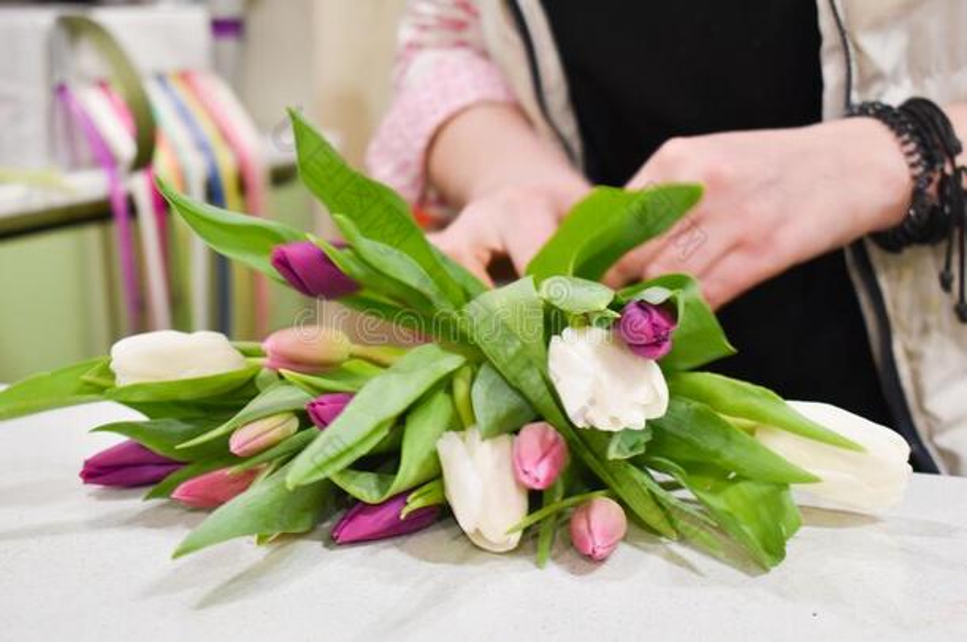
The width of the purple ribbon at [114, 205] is 11 millimeters.
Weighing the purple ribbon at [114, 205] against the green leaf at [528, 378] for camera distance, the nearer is the green leaf.
